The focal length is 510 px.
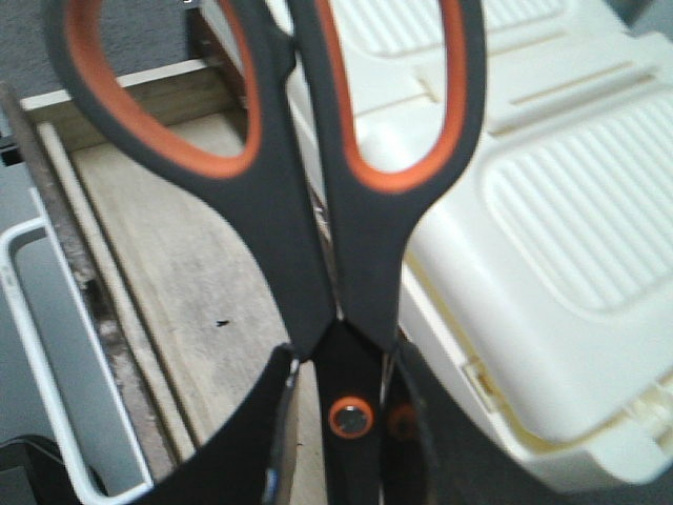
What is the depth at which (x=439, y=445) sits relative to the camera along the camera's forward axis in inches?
3.02

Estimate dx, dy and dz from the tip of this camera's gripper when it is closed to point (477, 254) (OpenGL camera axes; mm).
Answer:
(57, 27, -100)

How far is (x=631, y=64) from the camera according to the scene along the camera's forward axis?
32.2 cm

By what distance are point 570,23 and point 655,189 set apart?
0.429 feet

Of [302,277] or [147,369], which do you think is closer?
[302,277]

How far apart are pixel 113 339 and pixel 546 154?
24.1 cm

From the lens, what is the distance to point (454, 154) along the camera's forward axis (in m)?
0.099

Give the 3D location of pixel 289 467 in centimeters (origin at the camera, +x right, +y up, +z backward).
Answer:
(-1.0, -4.4, -10.1)

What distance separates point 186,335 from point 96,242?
76mm

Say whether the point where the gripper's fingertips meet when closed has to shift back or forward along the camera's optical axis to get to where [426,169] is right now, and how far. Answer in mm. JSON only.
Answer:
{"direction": "back", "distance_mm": 18}

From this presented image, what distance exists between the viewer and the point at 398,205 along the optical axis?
3.98 inches

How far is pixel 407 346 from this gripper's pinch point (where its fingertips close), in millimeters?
17

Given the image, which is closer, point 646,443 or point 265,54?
point 265,54

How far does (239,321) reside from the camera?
33.2 centimetres

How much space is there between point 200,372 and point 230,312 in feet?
0.138

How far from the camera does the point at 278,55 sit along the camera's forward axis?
0.091 m

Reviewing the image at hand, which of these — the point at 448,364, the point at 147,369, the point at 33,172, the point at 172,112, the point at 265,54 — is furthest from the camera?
the point at 172,112

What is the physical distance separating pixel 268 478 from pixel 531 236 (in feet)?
0.611

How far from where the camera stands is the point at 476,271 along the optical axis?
0.214m

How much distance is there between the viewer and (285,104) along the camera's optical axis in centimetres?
9.4

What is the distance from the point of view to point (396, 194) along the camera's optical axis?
0.100m

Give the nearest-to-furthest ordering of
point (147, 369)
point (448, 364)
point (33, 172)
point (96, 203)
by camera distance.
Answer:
1. point (448, 364)
2. point (147, 369)
3. point (33, 172)
4. point (96, 203)

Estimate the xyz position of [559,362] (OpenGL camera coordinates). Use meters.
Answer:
(0.085, -0.047, -0.201)

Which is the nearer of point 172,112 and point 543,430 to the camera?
point 543,430

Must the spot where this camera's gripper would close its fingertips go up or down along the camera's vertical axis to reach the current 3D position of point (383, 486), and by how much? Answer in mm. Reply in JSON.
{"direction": "down", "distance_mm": 22}

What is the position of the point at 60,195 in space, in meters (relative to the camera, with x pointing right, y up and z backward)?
(-0.160, 0.027, -0.297)
